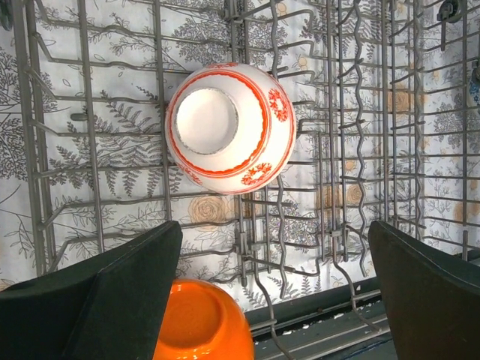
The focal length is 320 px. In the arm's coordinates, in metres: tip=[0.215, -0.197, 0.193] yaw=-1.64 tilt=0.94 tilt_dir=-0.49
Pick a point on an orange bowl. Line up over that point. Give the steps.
Orange bowl: at (202, 323)
Spot straight below the gripper: (186, 195)
Gap right in the image ≈ -0.011 m, after correcting for the viewing angle (in raw pixels, the point is right of the landing spot)
Gap up in the image ≈ -0.082 m
Image right, in the arm's axes = (cos(yaw), sin(yaw)) = (cos(-1.64), sin(-1.64)) = (-0.069, -0.998)
Image up, in the arm's axes = (-sin(yaw), cos(yaw)) = (0.998, -0.069)
Move = gap right × image right + gap up × image up = -0.011 × (-0.069, -0.998) + (-0.082) × (0.998, -0.069) = (-0.081, 0.017) m
New position = tip + move = (0.215, -0.197) + (-0.081, 0.017) = (0.134, -0.180) m
Distance to move = √((-0.081)² + 0.017²) = 0.083 m
Lined up already (within 0.02 m)? 0.083 ≥ 0.02, so no
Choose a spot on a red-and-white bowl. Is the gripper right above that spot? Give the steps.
Red-and-white bowl: at (230, 127)
Spot straight below the gripper: (186, 195)
Gap right in the image ≈ 0.008 m
Gap up in the image ≈ 0.054 m
Image right, in the arm's axes = (cos(yaw), sin(yaw)) = (cos(-1.64), sin(-1.64)) = (-0.069, -0.998)
Image up, in the arm's axes = (-sin(yaw), cos(yaw)) = (0.998, -0.069)
Move = gap right × image right + gap up × image up = 0.008 × (-0.069, -0.998) + 0.054 × (0.998, -0.069) = (0.053, -0.012) m
New position = tip + move = (0.215, -0.197) + (0.053, -0.012) = (0.268, -0.209) m
Distance to move = √(0.053² + (-0.012)²) = 0.054 m
Lined up (within 0.02 m)? 0.054 ≥ 0.02, so no
